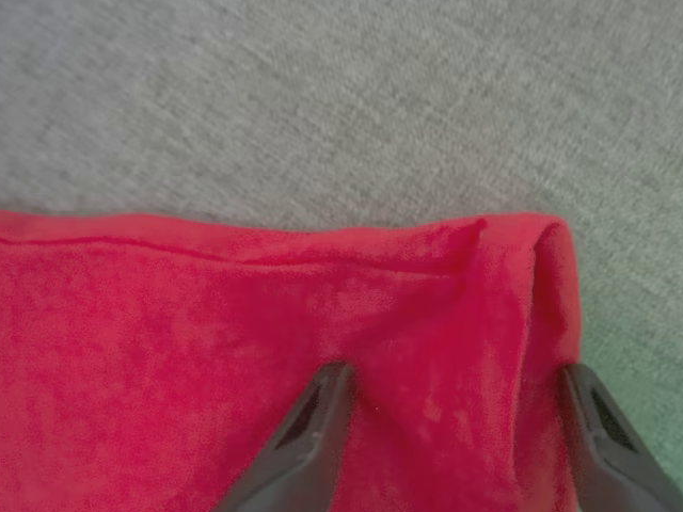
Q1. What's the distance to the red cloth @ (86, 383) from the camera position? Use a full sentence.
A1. The red cloth @ (86, 383) appears at a camera distance of 4.4 inches.

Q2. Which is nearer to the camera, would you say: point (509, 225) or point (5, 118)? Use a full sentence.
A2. Of point (5, 118) and point (509, 225), the one nearer the lens is point (509, 225).

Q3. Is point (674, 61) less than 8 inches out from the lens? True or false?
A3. True

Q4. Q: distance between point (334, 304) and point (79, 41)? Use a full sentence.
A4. A string stretched from point (334, 304) to point (79, 41) would measure 2.9 inches.

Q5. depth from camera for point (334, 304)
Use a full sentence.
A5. From where the picture was taken, point (334, 304) is about 4.1 inches away.

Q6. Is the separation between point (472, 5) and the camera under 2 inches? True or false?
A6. False

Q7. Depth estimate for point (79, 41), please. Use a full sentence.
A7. In this image, the depth of point (79, 41) is roughly 4.6 inches.

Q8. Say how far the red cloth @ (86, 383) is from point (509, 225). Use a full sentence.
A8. The direct distance between the red cloth @ (86, 383) and point (509, 225) works out to 3.4 inches.

